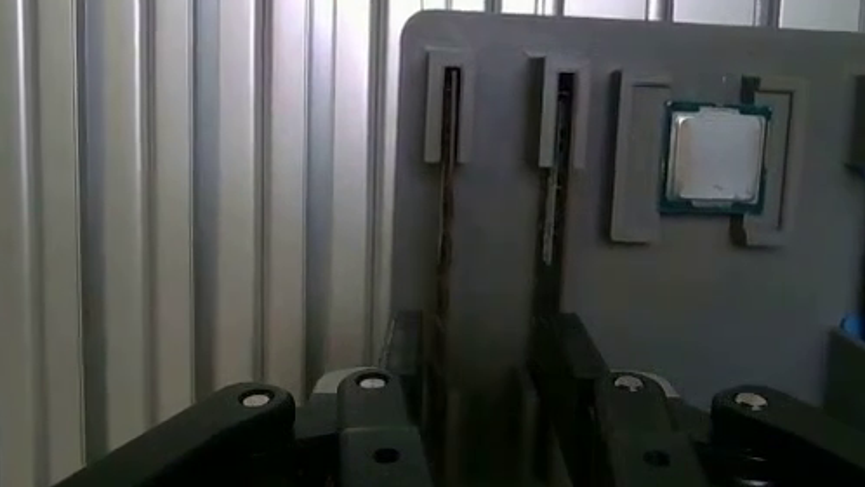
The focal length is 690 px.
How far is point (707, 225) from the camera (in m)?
0.24
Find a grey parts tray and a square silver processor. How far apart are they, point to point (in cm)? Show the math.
Grey parts tray: pixel (714, 303), depth ≈ 24.6 cm
Square silver processor: pixel (714, 169), depth ≈ 22.9 cm
Gap across the image ≈ 4.9 cm
Depth gap = 24.6 − 22.9 = 1.7 cm
Straight-line distance = √(gap across the image² + depth gap²) = √(4.9² + 1.7²) = 5.2 cm
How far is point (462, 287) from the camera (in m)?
0.24
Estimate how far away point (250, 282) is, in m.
0.25
